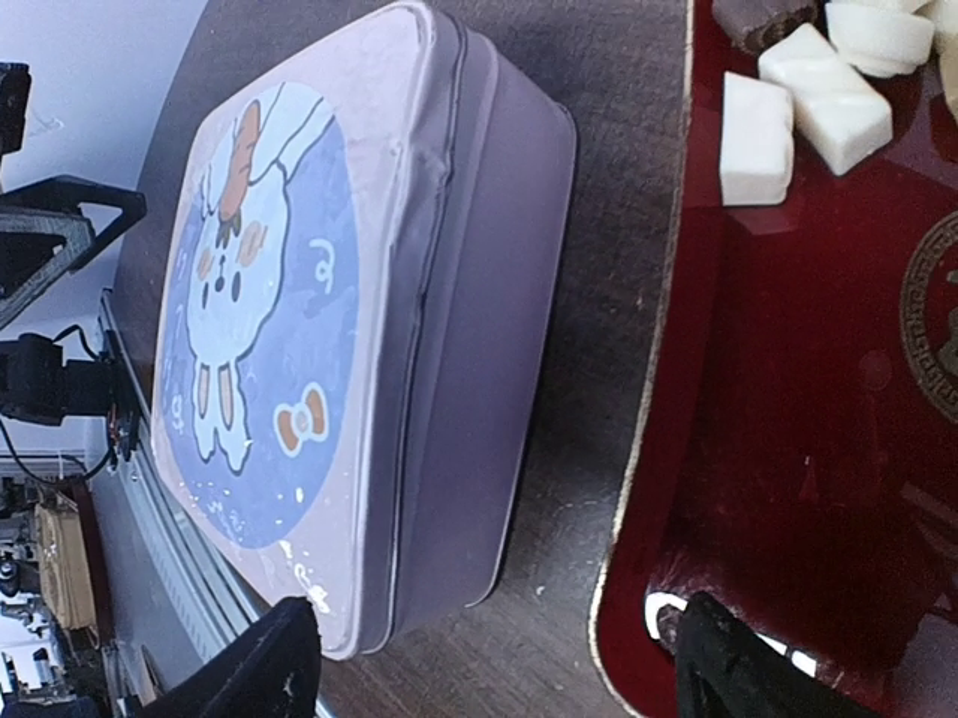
Query: If you push the lid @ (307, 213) toward the centre of the photo, on which side of it are you, right or left?
Result: Left
Query: Suppose the picture is shown in a mirror. Does the lid then appear on the left?
Result: No
